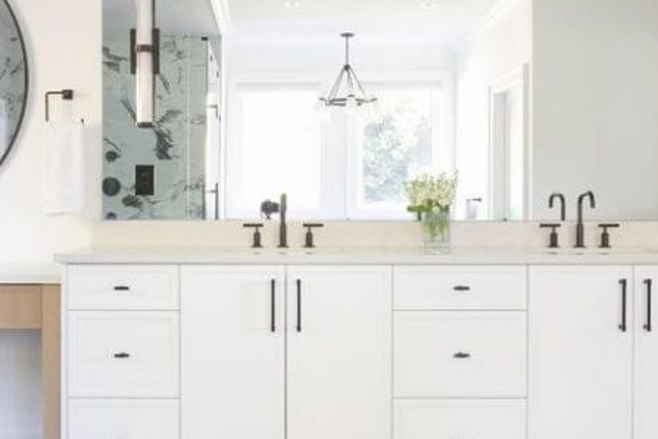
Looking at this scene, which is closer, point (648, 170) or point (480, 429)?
point (480, 429)

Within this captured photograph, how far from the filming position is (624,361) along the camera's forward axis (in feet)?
8.86

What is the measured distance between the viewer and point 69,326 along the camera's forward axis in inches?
96.9

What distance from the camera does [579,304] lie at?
106 inches

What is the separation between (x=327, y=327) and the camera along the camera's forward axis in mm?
2585

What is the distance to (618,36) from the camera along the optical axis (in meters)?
3.16

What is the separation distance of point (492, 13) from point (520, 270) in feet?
3.58

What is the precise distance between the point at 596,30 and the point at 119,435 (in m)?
2.44

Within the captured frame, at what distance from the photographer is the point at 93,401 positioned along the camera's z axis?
97.5 inches

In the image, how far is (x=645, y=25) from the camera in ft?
10.4

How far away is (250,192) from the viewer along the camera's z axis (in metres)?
2.97

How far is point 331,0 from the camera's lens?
3.02 meters

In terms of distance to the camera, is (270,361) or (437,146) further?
(437,146)

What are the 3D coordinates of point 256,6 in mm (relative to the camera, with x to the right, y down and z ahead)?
(-300, -860, 2974)

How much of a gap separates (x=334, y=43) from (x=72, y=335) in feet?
5.03

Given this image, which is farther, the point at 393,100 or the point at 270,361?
the point at 393,100

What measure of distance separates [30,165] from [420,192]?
160 cm

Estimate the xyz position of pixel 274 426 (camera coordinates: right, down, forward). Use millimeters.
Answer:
(-198, 717, 2568)

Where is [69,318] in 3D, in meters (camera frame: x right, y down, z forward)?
(-0.89, 0.34, 2.46)

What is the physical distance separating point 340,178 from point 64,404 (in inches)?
54.0

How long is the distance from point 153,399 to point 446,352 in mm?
1024
